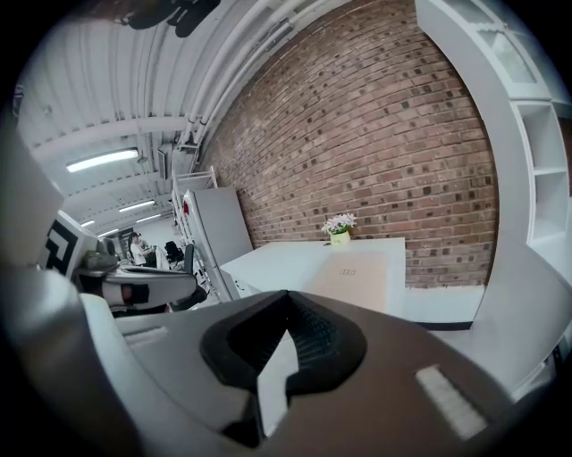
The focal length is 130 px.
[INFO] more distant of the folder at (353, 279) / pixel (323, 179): pixel (323, 179)
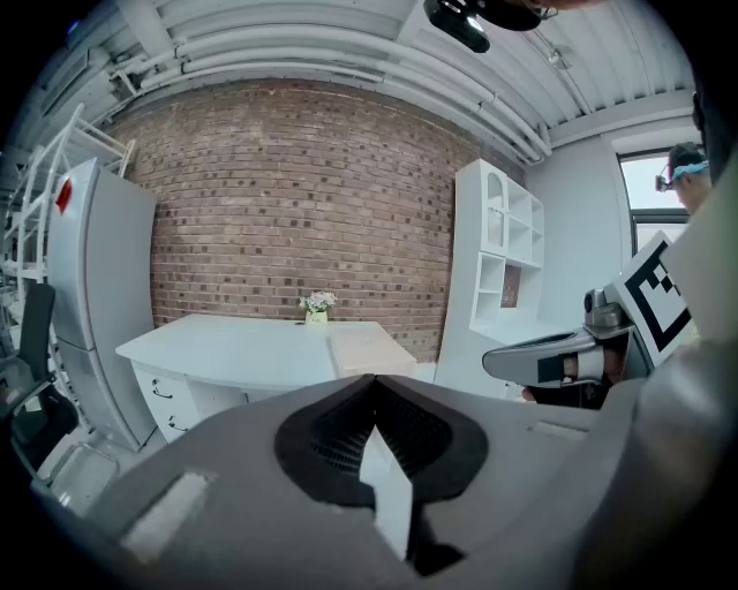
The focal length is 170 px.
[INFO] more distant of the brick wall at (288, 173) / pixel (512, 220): pixel (512, 220)
